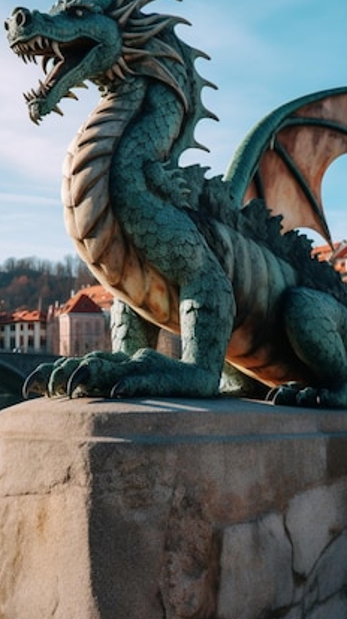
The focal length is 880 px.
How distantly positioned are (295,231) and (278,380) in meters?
0.76

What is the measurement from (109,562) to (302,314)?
6.13 ft

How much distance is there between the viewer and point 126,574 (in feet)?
7.38

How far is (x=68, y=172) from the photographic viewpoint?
338 cm

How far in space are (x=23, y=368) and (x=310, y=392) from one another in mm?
49335

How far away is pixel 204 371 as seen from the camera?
3113 millimetres

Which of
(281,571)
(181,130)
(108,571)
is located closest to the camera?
(108,571)

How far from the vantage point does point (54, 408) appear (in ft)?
8.28

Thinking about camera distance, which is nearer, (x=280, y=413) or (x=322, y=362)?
(x=280, y=413)

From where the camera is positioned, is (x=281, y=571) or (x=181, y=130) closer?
(x=281, y=571)

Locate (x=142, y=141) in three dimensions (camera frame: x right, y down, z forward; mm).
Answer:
(-119, -652, 3414)

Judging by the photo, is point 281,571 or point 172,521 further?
point 281,571

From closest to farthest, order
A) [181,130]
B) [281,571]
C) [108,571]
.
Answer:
[108,571] < [281,571] < [181,130]

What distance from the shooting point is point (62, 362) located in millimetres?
2843

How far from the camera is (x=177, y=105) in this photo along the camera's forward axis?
361cm

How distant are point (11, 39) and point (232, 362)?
1735 mm

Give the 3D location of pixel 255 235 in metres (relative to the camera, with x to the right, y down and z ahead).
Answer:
(0.37, -0.34, 4.03)

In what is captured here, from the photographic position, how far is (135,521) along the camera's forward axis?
2.30 metres

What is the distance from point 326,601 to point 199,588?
89 centimetres

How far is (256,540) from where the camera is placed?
2683 mm

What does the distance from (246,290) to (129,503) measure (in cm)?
156

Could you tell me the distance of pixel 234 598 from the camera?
253cm

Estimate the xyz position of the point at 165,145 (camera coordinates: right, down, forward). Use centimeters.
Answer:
(-3, -65, 351)
